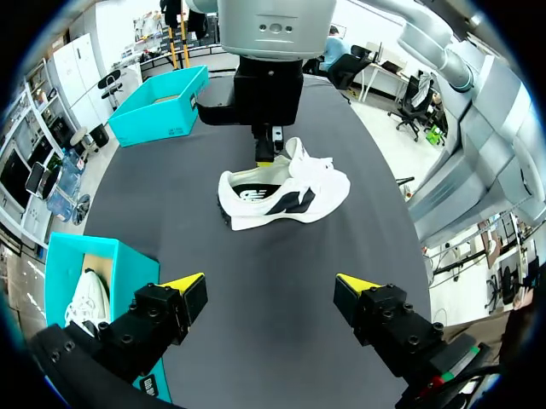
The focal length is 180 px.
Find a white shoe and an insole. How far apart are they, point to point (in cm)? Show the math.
White shoe: pixel (302, 189), depth ≈ 32.9 cm
Insole: pixel (251, 192), depth ≈ 35.7 cm
Offset in the image plane ≈ 9.8 cm
Depth offset = 35.7 - 32.9 = 2.8 cm
Distance = √(offset in the image plane² + depth offset²) = √(9.8² + 2.8²) = 10.2 cm
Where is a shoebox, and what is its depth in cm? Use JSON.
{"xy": [159, 111], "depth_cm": 39.6}
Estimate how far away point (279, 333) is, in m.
0.27
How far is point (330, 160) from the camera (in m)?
0.36
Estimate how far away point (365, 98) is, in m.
2.53
